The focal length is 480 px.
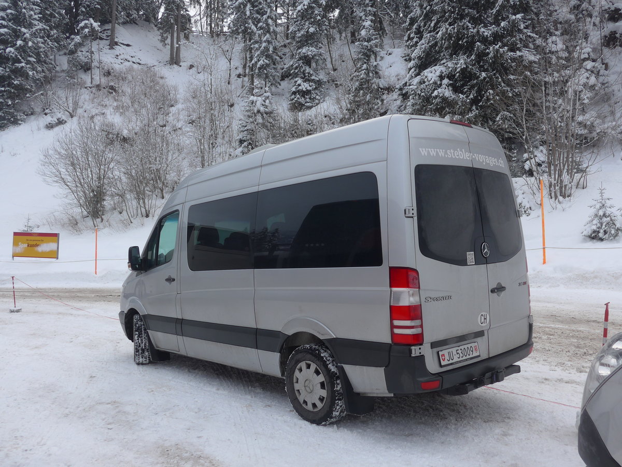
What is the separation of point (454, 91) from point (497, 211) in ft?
65.5

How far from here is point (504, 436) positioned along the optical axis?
3775 mm

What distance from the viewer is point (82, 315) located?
34.3ft

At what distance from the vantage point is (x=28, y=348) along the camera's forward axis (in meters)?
7.43

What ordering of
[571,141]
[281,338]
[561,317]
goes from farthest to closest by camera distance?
[571,141]
[561,317]
[281,338]

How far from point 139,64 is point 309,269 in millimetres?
56681

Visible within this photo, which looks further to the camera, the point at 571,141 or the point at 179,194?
the point at 571,141

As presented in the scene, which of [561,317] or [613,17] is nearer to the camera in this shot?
[561,317]

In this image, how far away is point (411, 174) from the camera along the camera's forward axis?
3.63 m

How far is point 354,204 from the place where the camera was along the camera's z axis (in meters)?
3.85

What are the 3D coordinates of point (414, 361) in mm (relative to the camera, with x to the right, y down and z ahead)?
(750, 922, 3436)

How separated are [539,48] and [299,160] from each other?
19.4 meters

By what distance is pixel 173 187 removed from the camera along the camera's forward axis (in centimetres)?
3222

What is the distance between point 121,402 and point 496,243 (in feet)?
13.2

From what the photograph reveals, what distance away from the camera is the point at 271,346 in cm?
447

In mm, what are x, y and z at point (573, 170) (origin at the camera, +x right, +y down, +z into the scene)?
(10156, -2416, 18422)

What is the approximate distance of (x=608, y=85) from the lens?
21344 millimetres

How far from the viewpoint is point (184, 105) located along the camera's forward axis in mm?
42125

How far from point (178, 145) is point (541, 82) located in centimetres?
2300

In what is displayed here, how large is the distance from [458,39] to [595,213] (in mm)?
11396

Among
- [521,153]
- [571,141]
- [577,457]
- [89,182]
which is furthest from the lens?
[89,182]

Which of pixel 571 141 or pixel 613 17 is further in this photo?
pixel 613 17

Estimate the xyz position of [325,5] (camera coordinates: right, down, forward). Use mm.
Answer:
(1249, -19957, 41719)
